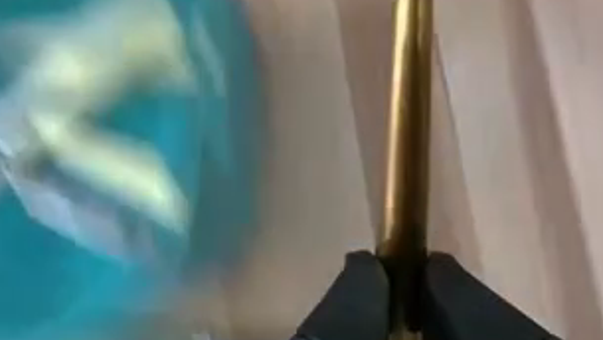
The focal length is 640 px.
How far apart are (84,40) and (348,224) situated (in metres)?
0.148

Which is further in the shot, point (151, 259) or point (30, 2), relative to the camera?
point (30, 2)

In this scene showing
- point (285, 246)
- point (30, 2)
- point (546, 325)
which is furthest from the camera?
point (30, 2)

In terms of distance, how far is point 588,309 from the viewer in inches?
9.49

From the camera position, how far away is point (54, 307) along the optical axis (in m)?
0.285

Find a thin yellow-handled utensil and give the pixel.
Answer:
[402,109]

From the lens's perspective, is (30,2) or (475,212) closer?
(475,212)

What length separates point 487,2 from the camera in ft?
0.876

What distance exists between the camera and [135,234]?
28.2cm

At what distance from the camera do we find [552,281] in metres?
0.245

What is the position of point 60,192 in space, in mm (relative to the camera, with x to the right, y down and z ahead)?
(-106, 10, 292)

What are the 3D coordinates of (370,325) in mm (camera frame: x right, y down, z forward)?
(8, 18, 76)

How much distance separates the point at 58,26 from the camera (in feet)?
1.004

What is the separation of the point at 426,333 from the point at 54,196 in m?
0.241

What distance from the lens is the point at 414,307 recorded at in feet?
0.306

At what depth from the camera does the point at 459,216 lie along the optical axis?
0.257m

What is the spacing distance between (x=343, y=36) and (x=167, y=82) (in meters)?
0.081

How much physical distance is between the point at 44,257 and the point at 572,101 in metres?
0.236
